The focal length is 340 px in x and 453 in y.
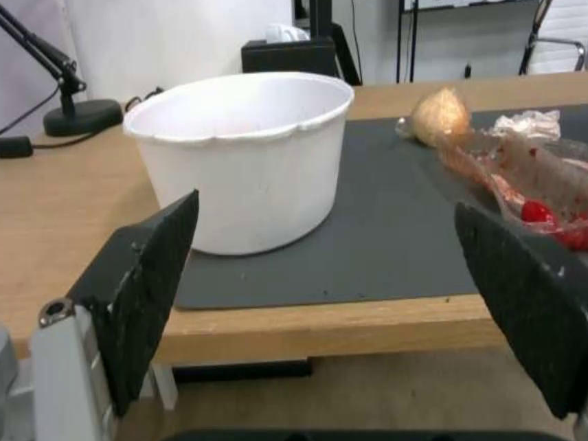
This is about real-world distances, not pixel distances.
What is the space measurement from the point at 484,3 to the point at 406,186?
9.601 ft

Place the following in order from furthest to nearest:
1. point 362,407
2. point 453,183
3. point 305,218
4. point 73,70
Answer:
point 362,407 → point 73,70 → point 453,183 → point 305,218

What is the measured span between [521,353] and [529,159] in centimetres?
35.5

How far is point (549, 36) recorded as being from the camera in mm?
2177

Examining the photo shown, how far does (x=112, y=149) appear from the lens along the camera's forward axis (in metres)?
0.584

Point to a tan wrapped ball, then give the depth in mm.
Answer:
[439, 115], 468 mm

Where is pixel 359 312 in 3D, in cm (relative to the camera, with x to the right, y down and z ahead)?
(5.2, 5.5, 26.7)

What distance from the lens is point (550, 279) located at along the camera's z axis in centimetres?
7.8

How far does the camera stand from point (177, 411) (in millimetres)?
1134

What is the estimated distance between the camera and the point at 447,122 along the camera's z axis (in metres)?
0.465

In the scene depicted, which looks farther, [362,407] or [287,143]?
[362,407]

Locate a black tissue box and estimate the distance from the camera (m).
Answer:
(289, 55), 0.710 m

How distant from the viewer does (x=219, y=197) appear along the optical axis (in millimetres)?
287

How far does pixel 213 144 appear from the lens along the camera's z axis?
26.2 cm

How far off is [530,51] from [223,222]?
2.609 m

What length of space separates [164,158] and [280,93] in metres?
0.208

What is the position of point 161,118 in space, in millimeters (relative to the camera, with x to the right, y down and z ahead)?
(-156, -90, 394)

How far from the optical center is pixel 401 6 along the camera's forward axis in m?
2.545

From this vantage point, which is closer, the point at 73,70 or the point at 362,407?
the point at 73,70

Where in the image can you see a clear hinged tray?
(554, 183)
